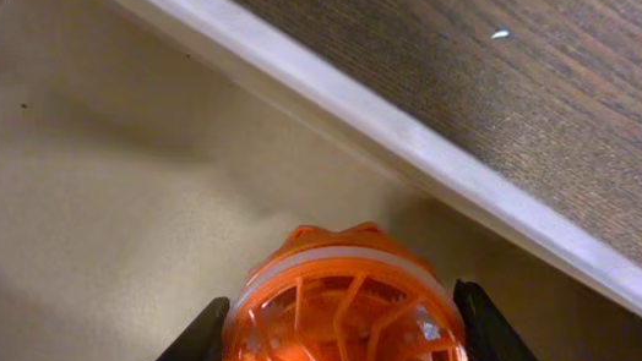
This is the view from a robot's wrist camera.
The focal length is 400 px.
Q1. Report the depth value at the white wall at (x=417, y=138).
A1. approx. 5.5 inches

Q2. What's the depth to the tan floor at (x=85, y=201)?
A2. approx. 5.2 inches

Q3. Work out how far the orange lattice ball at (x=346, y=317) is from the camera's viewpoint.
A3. approx. 3.2 inches

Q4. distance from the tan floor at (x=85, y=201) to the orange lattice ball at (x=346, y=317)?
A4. approx. 4.0 inches

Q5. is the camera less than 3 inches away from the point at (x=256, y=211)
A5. no

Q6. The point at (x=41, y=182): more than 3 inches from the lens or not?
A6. yes

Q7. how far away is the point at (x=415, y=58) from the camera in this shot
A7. approx. 5.4 inches

